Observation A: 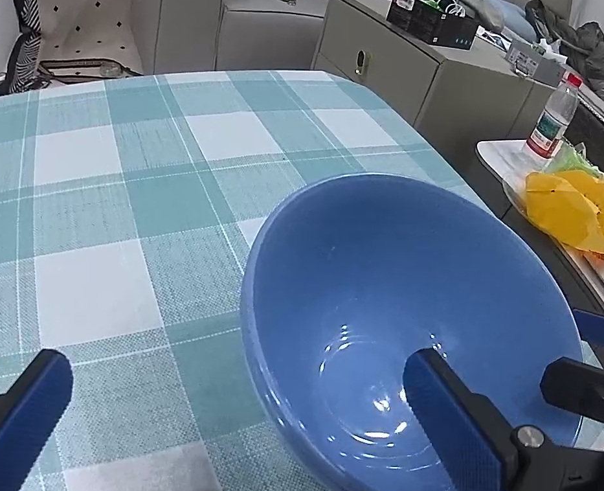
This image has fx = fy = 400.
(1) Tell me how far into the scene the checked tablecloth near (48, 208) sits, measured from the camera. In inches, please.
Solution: 10.0 in.
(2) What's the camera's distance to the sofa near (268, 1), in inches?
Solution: 42.2 in.
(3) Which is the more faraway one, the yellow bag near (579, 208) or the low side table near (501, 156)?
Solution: The low side table.
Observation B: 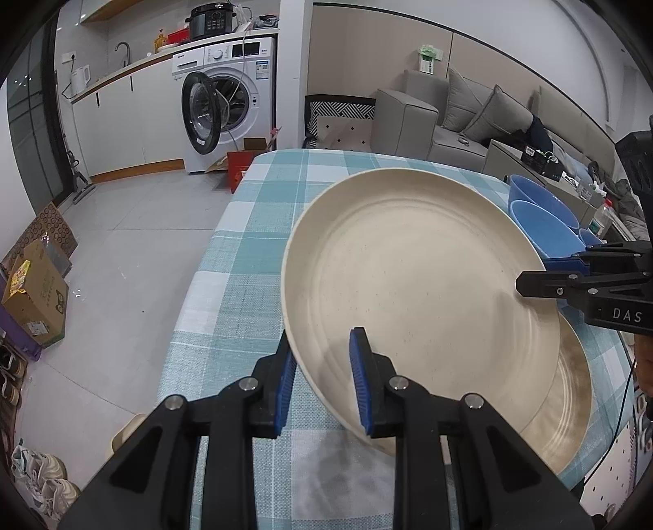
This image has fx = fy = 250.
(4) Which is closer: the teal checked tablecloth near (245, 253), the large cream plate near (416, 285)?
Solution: The large cream plate.
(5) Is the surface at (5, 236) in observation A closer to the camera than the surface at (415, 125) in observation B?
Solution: Yep.
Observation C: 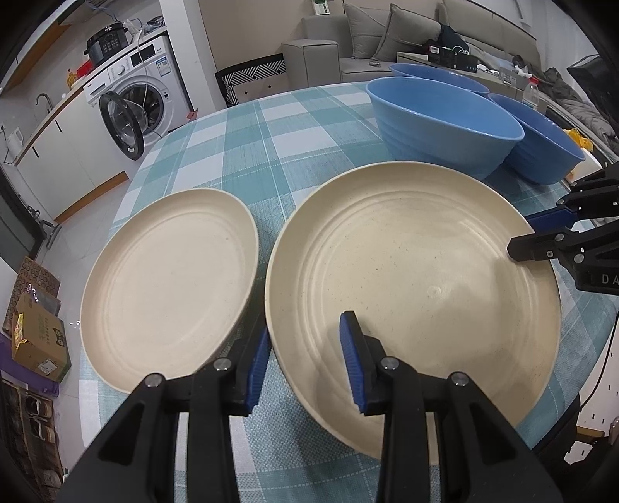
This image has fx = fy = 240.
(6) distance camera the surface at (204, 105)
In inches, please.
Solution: 42.9 in.
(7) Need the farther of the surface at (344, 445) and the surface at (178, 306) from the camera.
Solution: The surface at (178, 306).
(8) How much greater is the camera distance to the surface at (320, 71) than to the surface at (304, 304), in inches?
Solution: 30.0 in.
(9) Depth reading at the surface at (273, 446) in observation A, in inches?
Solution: 7.6 in.
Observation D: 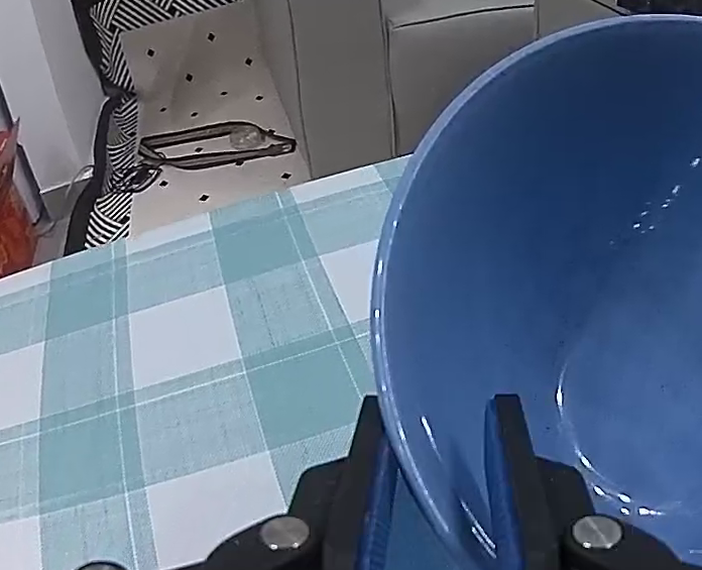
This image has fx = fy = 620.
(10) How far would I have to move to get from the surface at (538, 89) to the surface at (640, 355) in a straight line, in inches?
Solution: 3.4 in.
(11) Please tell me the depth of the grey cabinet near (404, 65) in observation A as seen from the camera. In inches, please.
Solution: 28.8 in.
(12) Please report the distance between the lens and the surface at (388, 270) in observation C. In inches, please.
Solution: 5.9 in.
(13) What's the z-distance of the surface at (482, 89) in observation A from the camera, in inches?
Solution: 28.8 in.
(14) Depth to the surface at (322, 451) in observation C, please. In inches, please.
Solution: 4.0 in.
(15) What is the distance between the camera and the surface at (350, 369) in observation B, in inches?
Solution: 4.6 in.
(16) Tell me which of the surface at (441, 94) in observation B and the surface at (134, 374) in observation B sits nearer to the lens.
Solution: The surface at (134, 374) in observation B.
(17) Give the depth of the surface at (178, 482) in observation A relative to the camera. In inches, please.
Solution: 6.6 in.
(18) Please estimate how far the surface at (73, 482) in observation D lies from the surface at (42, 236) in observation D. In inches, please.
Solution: 46.8 in.
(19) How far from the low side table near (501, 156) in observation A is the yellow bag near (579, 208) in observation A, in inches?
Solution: 10.5 in.
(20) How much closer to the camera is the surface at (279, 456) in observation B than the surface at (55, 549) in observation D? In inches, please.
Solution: 6.5 in.
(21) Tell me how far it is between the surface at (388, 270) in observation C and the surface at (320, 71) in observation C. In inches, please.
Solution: 46.6 in.
